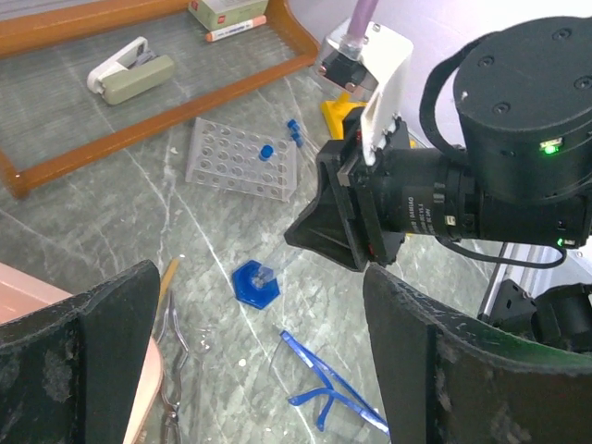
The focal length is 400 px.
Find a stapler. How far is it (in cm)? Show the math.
Pixel: (134, 69)
Edge pixels: (116, 54), (143, 91)
Span in pixels = sqrt((143 - 116)^2 + (91 - 54)^2) = 46 px
Actual span: about 5.2 cm
Distance from the camera = focal length * actual span / span in pixels = 400 * 5.2 / 46 = 45.2 cm
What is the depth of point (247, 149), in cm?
50.3
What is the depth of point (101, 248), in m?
0.414
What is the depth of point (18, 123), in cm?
43.9
